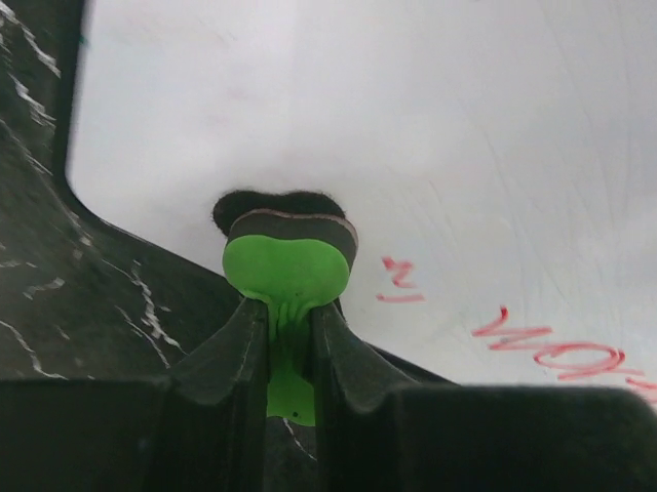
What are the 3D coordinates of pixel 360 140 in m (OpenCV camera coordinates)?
(0.010, -0.034, 0.146)

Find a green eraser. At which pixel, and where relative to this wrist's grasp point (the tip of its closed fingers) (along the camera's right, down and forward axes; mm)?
[288, 264], offset (2, -14, -25)

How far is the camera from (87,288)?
0.151 m

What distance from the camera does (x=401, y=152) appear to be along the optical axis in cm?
14.9

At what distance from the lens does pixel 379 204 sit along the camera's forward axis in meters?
0.151

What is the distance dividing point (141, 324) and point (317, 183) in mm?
82

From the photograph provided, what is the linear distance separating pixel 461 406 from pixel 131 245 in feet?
0.472

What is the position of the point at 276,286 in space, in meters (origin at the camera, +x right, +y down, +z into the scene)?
(-0.015, 0.011, 0.125)

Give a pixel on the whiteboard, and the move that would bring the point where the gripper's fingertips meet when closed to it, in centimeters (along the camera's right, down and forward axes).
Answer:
[486, 154], offset (6.6, -5.0, 0.5)

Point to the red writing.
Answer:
(578,354)

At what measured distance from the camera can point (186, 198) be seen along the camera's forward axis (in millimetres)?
153

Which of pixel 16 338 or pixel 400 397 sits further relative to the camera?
pixel 16 338

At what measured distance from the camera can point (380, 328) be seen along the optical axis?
0.175 metres

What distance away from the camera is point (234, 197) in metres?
0.155

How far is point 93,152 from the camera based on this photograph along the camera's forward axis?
14.2 centimetres

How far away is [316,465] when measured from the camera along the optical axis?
18.2 centimetres

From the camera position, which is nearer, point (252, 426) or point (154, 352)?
point (252, 426)

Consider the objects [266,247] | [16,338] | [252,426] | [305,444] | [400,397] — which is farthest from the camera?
[305,444]

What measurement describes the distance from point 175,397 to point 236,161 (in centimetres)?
12.2

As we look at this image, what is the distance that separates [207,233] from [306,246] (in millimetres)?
52
